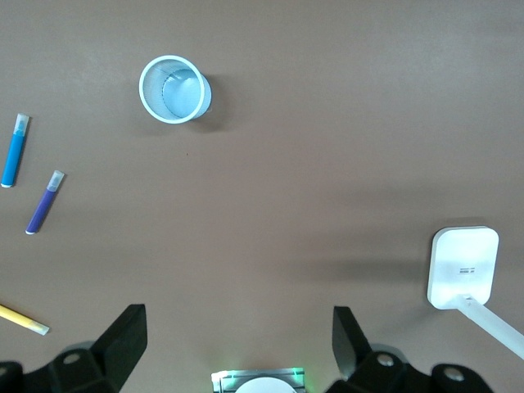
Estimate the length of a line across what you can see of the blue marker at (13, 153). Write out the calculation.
True span ≈ 13.0 cm
Endpoints: (6, 186), (23, 115)
Apparent span = √((23 − 6)² + (186 − 115)²) = 73 px
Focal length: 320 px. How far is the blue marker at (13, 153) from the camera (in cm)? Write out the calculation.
Distance from the camera = focal length × true span ÷ apparent span = 320 × 13.0 ÷ 73 = 57.0 cm
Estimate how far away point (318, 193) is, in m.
0.58
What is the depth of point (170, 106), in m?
0.53
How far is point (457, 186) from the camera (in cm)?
57.9
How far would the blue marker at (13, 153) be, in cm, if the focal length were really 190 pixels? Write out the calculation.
Distance from the camera = focal length × true span ÷ apparent span = 190 × 13.0 ÷ 73 = 33.8 cm
